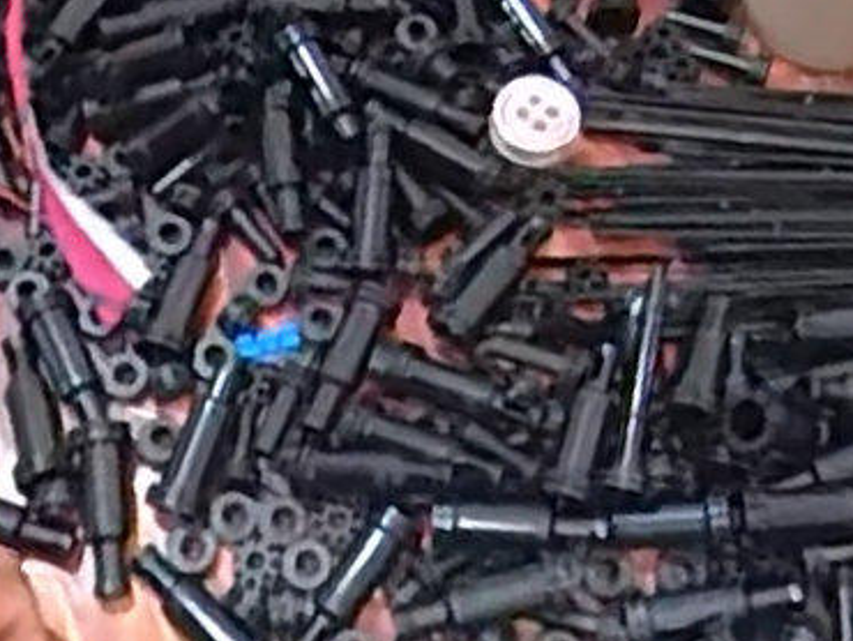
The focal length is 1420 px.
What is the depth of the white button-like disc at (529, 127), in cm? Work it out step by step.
Edges: (534, 73), (534, 169)
True size ≈ 4.3 cm
Size in the image = 169 - 73 = 96 px
Distance = focal length × true size / size in the image = 1420 × 4.3 / 96 = 63.6 cm
